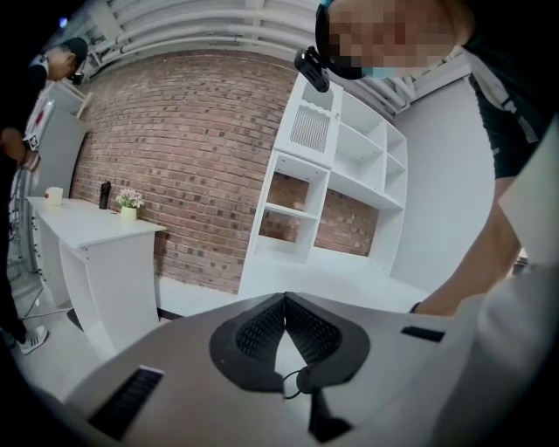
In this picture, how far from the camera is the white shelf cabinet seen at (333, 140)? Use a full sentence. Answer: Measured from the camera, the white shelf cabinet seen at (333, 140) is 58.4 cm away.
